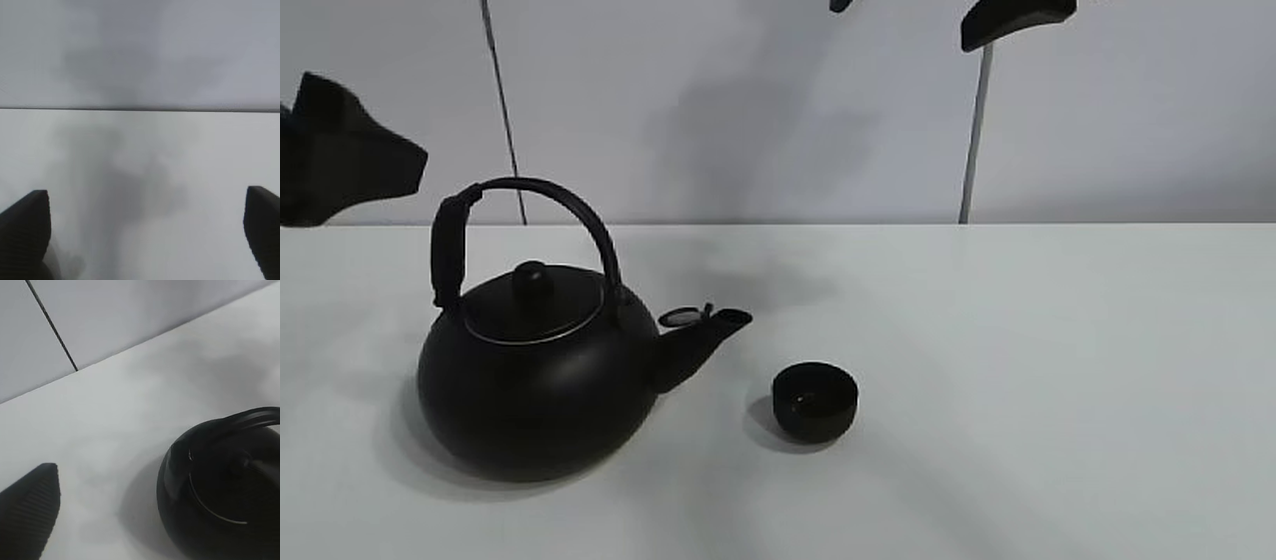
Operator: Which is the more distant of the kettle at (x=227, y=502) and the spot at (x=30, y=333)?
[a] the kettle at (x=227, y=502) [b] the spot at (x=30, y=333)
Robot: [b] the spot at (x=30, y=333)
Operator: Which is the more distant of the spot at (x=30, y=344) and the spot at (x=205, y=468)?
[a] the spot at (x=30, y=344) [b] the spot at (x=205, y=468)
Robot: [a] the spot at (x=30, y=344)
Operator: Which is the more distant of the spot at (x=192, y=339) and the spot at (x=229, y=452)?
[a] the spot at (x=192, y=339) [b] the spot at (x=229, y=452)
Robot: [a] the spot at (x=192, y=339)
